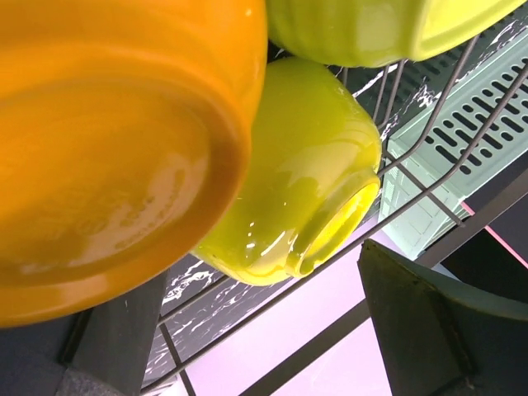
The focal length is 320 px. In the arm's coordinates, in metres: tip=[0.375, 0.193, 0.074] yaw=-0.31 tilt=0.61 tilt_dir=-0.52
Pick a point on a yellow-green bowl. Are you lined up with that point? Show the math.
Yellow-green bowl: at (310, 187)
Spot straight below the gripper: (263, 243)
Error right in the picture ≈ 0.015 m
Error up in the picture ≈ 0.041 m
Picture right, in the arm's axes = (cos(yaw), sin(yaw)) = (cos(-0.31), sin(-0.31)) = (0.952, -0.305)
Picture up, in the arm's axes = (-sin(yaw), cos(yaw)) = (0.305, 0.952)
Move = error right * picture right + error up * picture up = 0.015 * (0.952, -0.305) + 0.041 * (0.305, 0.952) = (0.027, 0.034) m
Target = tip + move = (0.375, 0.193) + (0.027, 0.034) = (0.402, 0.227) m
Distance to move = sqrt(0.027^2 + 0.034^2) = 0.043 m
Lined up (within 0.02 m)? 0.043 >= 0.02, so no
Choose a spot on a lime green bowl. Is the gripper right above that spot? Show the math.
Lime green bowl: at (351, 33)
Spot straight below the gripper: (263, 243)
Error right in the picture ≈ 0.035 m
Error up in the picture ≈ 0.086 m
Picture right, in the arm's axes = (cos(yaw), sin(yaw)) = (cos(-0.31), sin(-0.31)) = (0.952, -0.305)
Picture up, in the arm's axes = (-sin(yaw), cos(yaw)) = (0.305, 0.952)
Move = error right * picture right + error up * picture up = 0.035 * (0.952, -0.305) + 0.086 * (0.305, 0.952) = (0.060, 0.071) m
Target = tip + move = (0.375, 0.193) + (0.060, 0.071) = (0.435, 0.264) m
Distance to move = sqrt(0.060^2 + 0.071^2) = 0.093 m
Lined up (within 0.02 m)? 0.093 >= 0.02, so no
